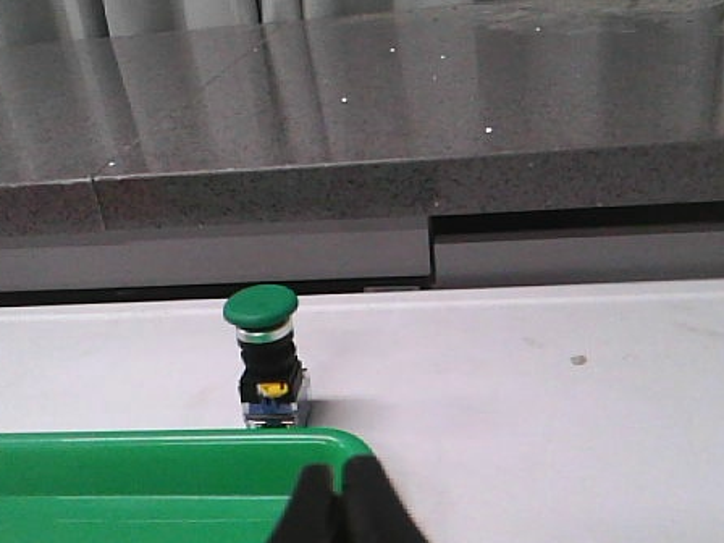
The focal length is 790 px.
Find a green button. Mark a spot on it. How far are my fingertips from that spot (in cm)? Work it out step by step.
Where the fingertips would meet: at (353, 522), depth ≈ 11.7 cm
Green button: at (257, 307), depth ≈ 39.7 cm
Ahead = object depth − fingertip depth = 39.7 − 11.7 = 28.0 cm
Right of the fingertips ≈ -4.0 cm
Down from the fingertips ≈ -3.0 cm
Distance = √(ahead² + right² + down²) = √(28.0² + (-4.0)² + (-3.0)²) = 28.4 cm
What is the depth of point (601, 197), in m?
0.497
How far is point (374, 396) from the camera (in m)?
0.451
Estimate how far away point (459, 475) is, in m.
0.385
